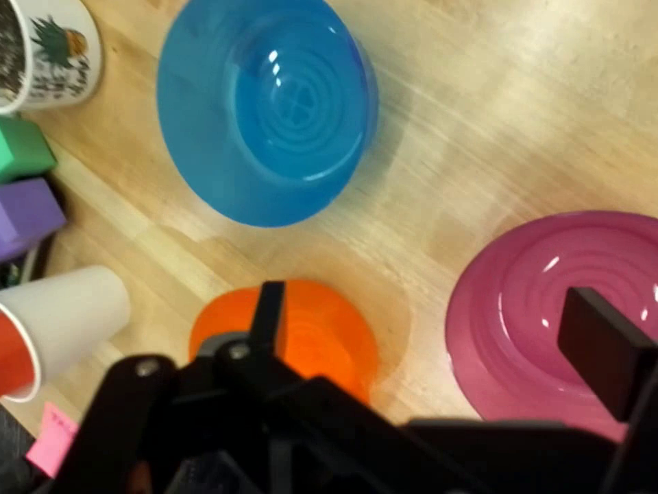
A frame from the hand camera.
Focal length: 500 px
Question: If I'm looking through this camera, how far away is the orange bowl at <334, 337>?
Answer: 26.5 cm

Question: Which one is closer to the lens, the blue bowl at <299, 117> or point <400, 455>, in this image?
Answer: point <400, 455>

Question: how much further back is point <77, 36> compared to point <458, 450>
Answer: 22.7 cm

